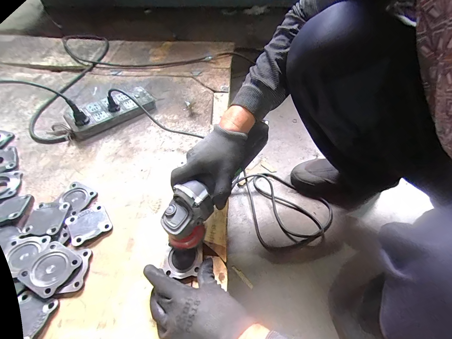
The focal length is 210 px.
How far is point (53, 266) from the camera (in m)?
0.35
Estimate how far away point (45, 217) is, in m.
0.41
